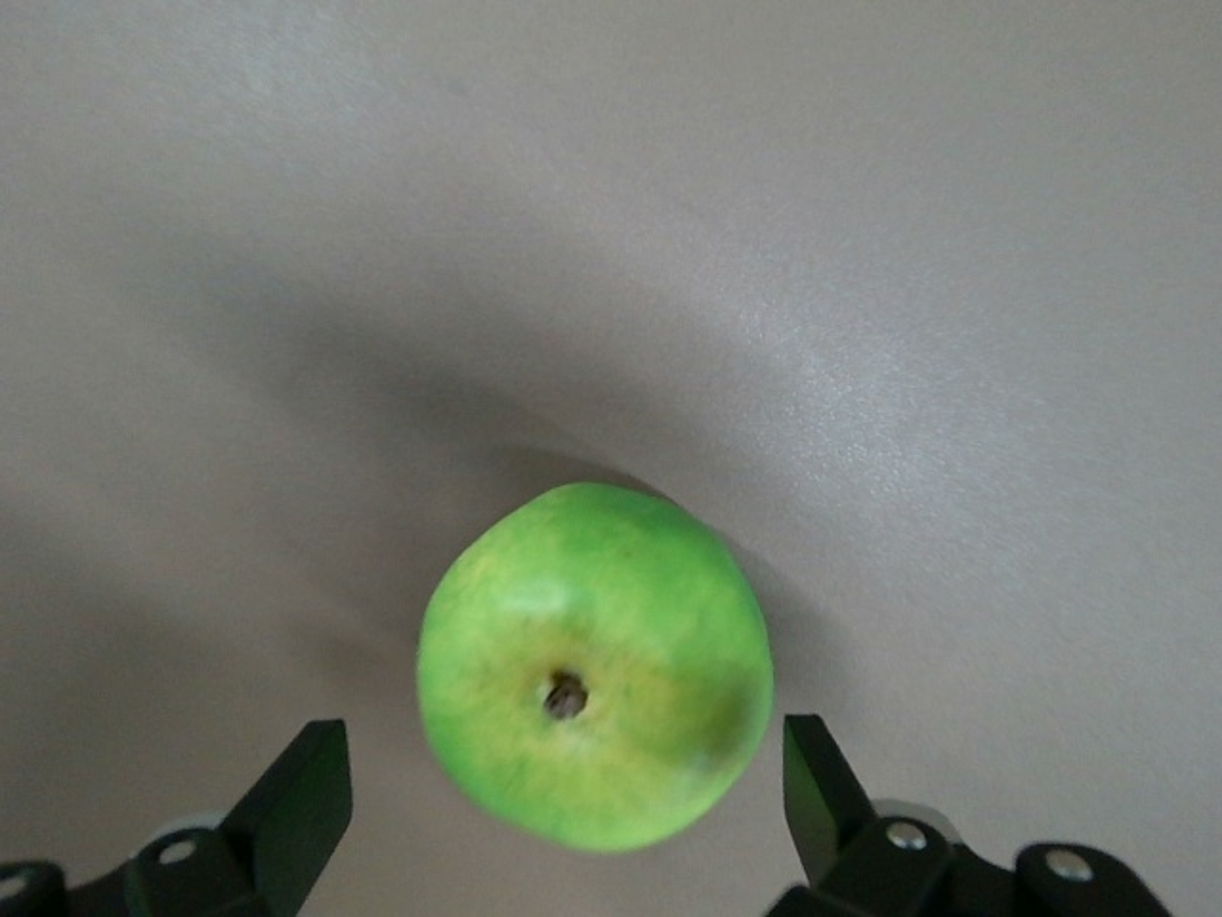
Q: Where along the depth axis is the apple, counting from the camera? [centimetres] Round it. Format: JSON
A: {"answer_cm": 14}
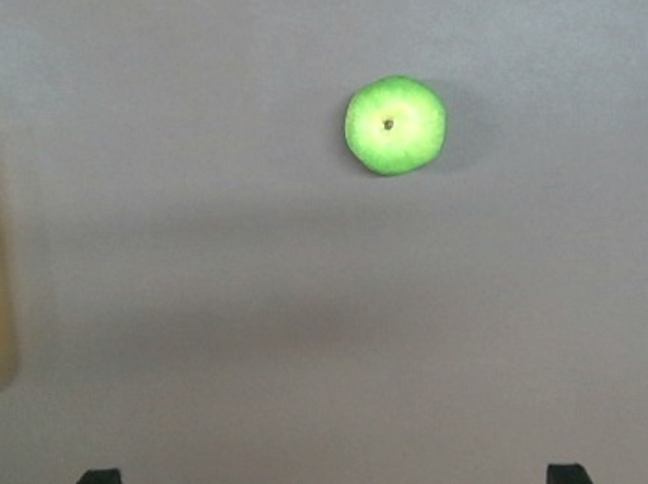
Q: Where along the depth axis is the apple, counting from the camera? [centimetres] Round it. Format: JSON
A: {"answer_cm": 54}
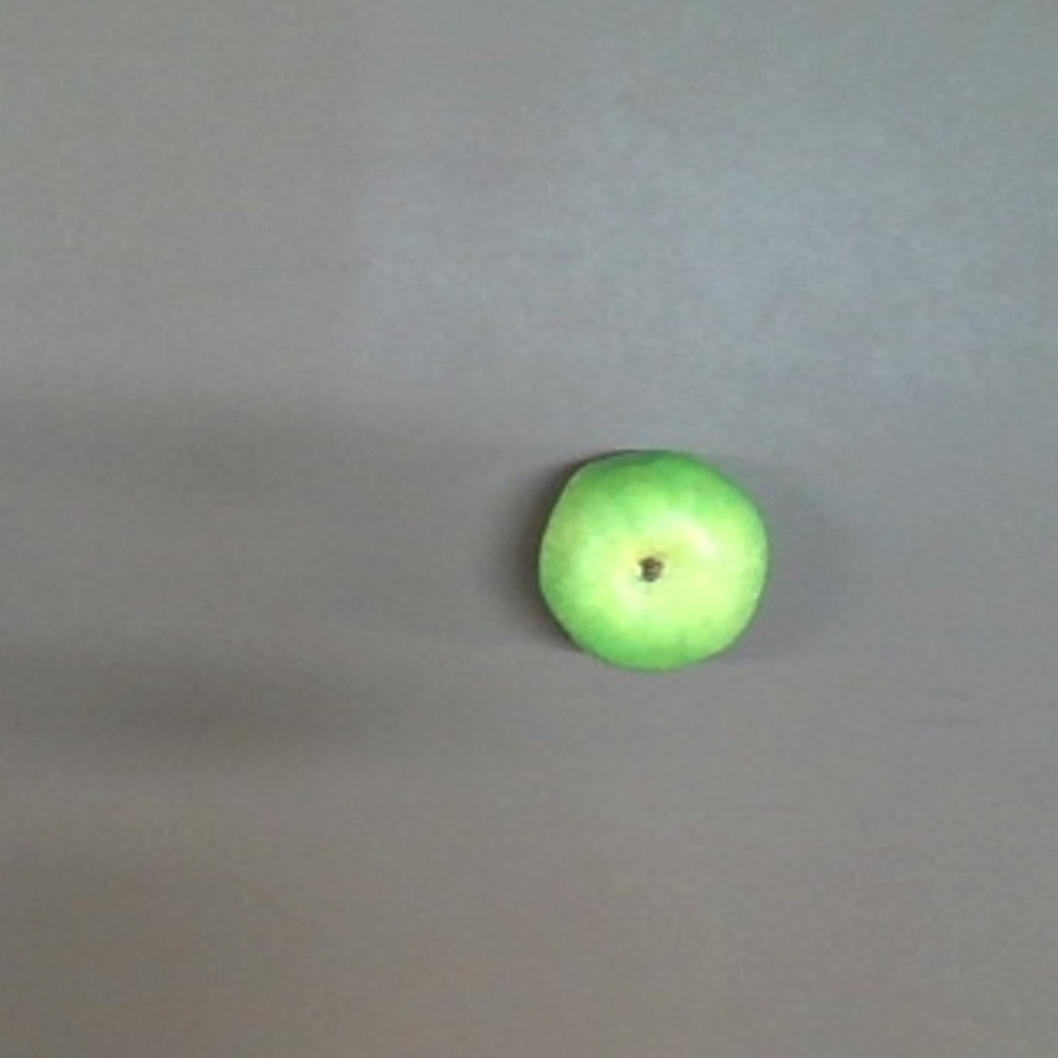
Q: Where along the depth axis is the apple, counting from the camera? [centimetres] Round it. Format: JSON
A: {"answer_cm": 42}
